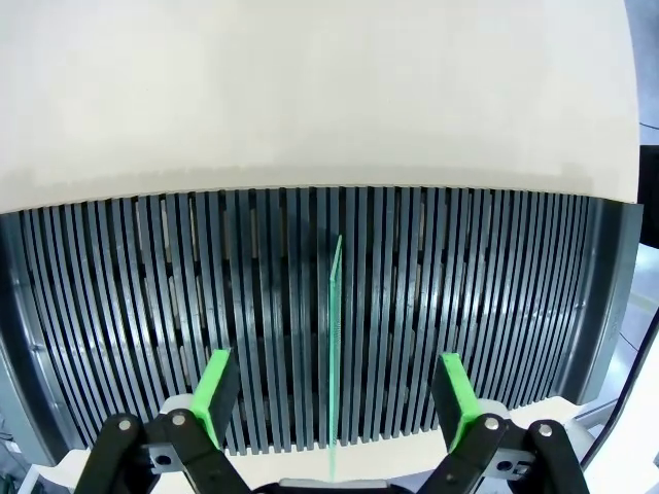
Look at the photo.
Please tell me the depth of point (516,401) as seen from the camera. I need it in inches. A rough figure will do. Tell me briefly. Depth: 10 inches.
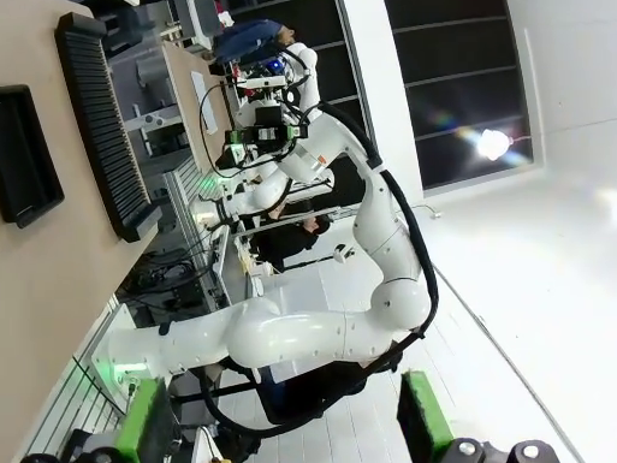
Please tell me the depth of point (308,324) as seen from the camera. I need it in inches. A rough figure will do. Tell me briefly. Depth: 36 inches.
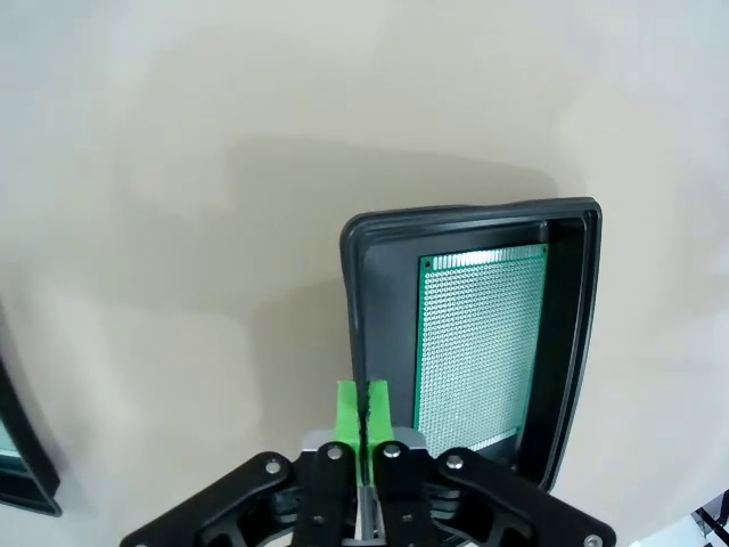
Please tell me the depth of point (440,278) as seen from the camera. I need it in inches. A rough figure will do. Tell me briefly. Depth: 7 inches.
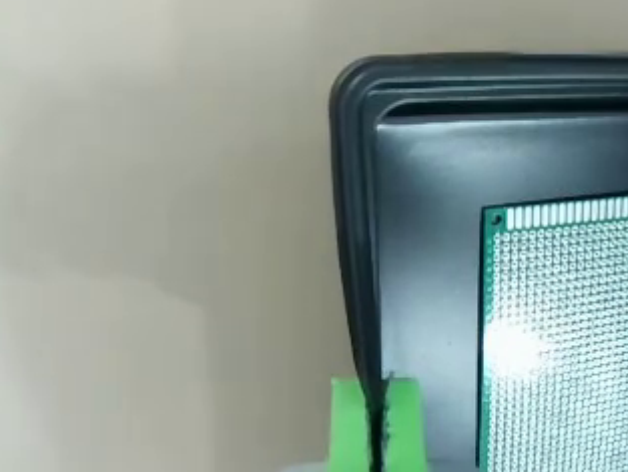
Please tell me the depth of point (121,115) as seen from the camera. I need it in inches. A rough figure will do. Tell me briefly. Depth: 7 inches.
